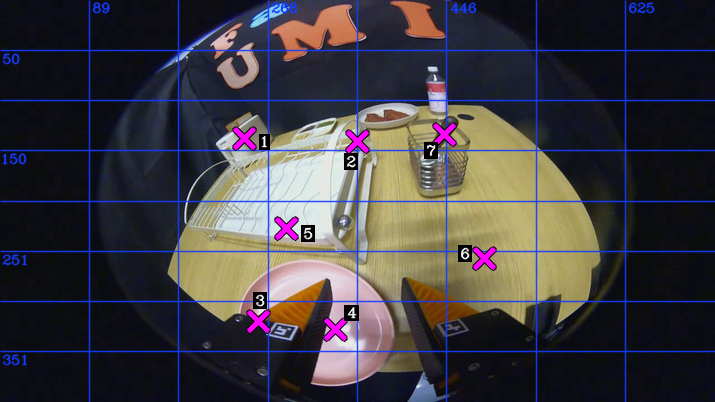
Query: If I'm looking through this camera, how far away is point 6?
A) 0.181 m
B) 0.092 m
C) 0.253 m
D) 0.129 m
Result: A
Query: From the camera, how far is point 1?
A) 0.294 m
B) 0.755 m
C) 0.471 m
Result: C
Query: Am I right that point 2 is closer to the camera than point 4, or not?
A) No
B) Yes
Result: A
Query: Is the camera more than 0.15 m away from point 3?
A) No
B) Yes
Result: A
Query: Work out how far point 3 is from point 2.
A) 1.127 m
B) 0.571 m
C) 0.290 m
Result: C
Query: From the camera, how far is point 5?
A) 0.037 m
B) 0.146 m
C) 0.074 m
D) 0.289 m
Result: D
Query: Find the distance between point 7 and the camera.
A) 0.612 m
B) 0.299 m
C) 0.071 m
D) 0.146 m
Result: D
